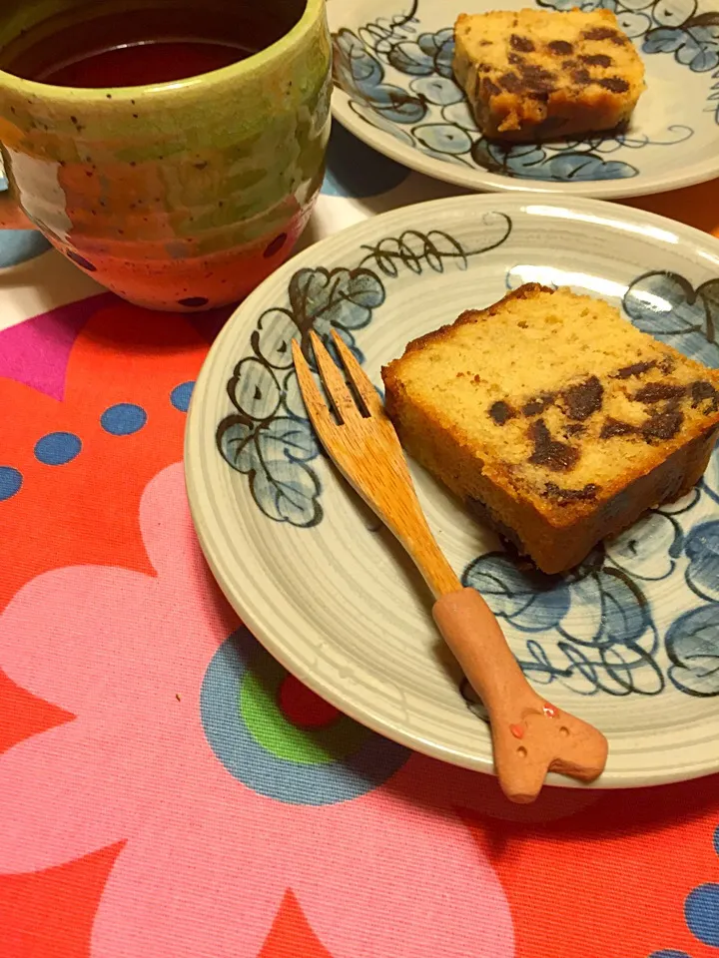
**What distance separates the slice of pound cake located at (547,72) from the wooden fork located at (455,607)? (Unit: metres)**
Around 0.241 m.

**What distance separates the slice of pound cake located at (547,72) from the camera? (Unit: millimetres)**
It's roughly 414 mm from the lens.

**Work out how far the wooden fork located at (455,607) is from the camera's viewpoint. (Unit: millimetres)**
It's roughly 260 mm from the lens.

